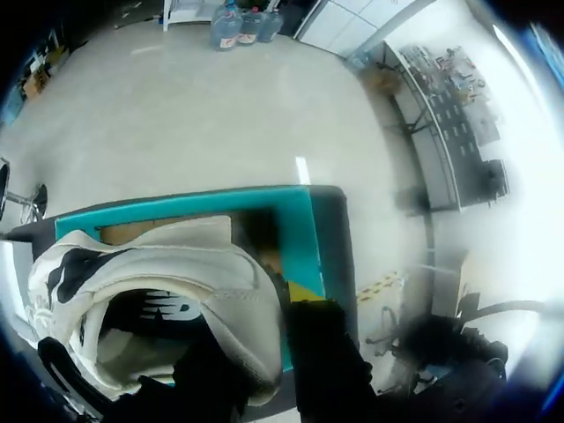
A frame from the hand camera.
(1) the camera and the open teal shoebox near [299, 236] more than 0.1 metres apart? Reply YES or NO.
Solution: YES
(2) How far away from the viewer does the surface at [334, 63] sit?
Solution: 1.79 metres
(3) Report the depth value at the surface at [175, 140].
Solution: 1.05 metres
